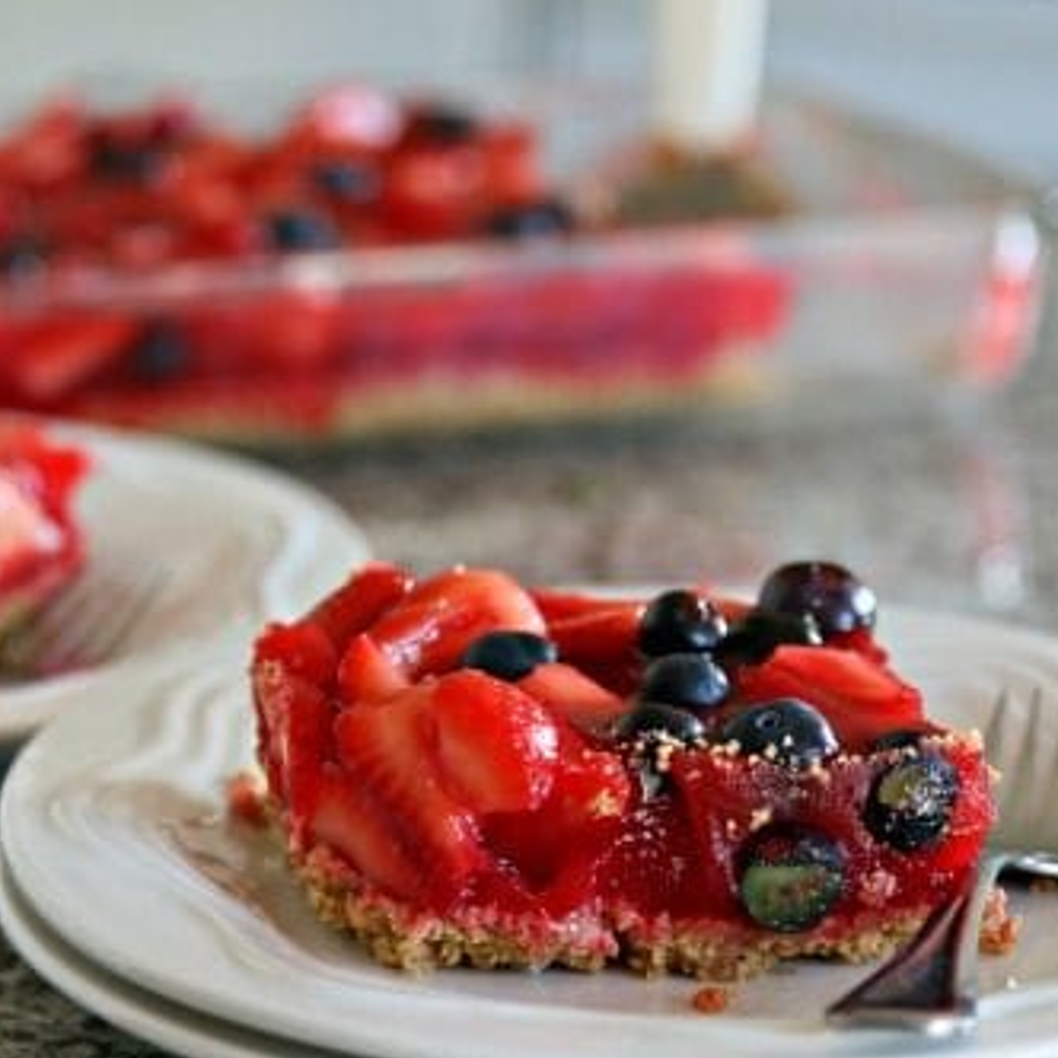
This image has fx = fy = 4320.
Please tell me the depth of the slice of berry pie at (610, 775) as seen from the camera.
Answer: 57.9 cm
Could you tell me the width of the blueberry at (788, 877)?
Answer: 1.5 cm
Tell me: the stacked white plate at (632, 1050) or the silver fork at (1021, 842), which is nearer the camera?
Answer: the stacked white plate
Could you tell me how long the slice of berry pie at (610, 775) is in the real world?
Answer: 9.9 cm
Who is nearer to the camera, the glass baking dish or the blueberry at (788, 877)?
Answer: the blueberry
